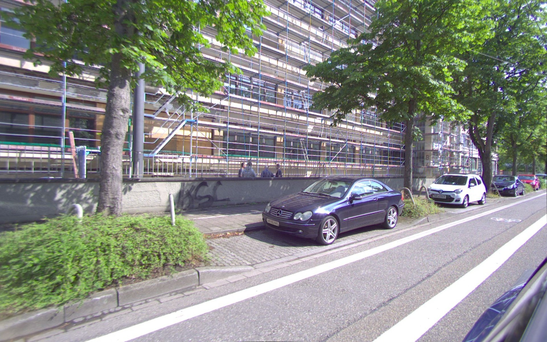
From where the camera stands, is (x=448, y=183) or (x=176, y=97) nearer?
(x=176, y=97)

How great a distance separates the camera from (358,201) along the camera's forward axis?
678 centimetres

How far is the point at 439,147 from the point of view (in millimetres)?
33887

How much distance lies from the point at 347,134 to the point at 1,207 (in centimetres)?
2769

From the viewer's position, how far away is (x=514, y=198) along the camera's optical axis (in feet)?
57.5

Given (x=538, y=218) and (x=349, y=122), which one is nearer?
(x=538, y=218)

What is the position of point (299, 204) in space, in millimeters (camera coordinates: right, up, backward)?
(644, -756, -6089)

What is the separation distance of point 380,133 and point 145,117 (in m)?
27.4

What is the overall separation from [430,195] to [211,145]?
1360 centimetres

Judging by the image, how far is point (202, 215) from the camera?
8.07 meters

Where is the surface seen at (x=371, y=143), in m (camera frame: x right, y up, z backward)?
(11.80, 2.73, -32.96)

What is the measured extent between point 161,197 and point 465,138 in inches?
1763

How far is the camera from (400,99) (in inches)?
393

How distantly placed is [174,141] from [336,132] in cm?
1639

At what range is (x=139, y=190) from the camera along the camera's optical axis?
8053 mm

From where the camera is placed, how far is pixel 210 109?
19525mm

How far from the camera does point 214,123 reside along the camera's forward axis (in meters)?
18.0

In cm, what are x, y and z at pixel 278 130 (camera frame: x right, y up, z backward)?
(71, 298, -2360)

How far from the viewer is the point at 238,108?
20905 millimetres

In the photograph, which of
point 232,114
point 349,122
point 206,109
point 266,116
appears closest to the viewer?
point 206,109

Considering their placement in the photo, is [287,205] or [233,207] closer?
[287,205]

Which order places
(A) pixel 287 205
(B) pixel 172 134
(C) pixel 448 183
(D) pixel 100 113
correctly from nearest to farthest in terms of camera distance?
(A) pixel 287 205 < (C) pixel 448 183 < (D) pixel 100 113 < (B) pixel 172 134

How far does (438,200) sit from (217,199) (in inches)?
387
